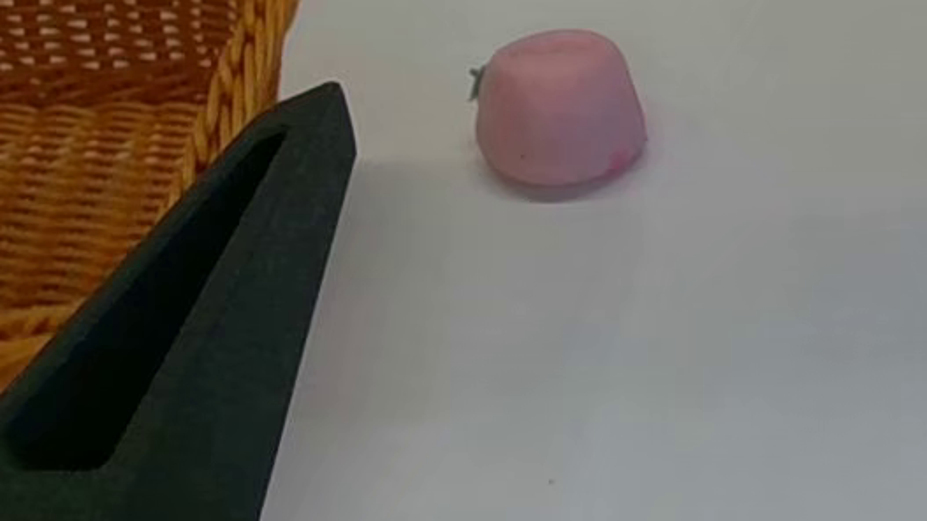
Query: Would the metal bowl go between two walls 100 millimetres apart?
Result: No metal bowl visible.
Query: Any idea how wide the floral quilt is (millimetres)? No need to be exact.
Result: No floral quilt in view.
